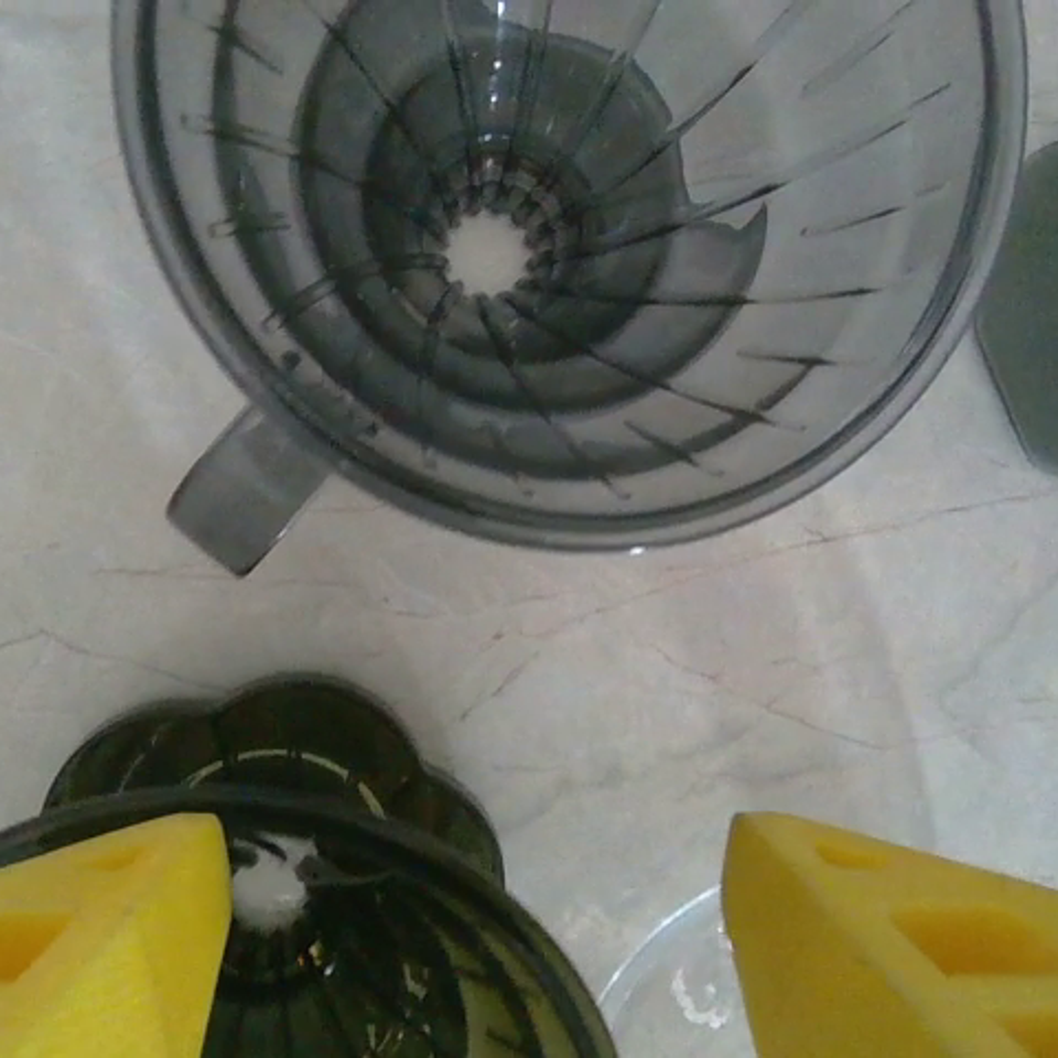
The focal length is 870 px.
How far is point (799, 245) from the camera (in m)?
0.126
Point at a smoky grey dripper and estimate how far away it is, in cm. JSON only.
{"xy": [569, 243], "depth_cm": 16.7}
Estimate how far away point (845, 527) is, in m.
0.192
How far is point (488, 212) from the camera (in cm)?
17.4
